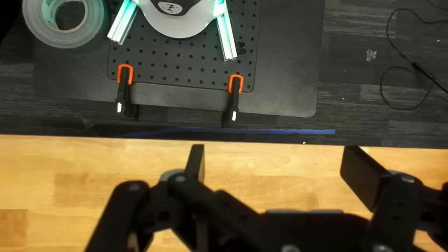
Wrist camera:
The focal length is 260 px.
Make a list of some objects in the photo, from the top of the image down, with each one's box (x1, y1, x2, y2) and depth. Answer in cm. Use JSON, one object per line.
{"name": "gray tape roll", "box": [22, 0, 106, 49], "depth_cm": 54.1}
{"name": "black perforated board", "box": [108, 0, 260, 92], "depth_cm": 61.0}
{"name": "black clamp", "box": [115, 64, 139, 119], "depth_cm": 58.0}
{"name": "black clamp", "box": [222, 75, 244, 128], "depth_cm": 60.8}

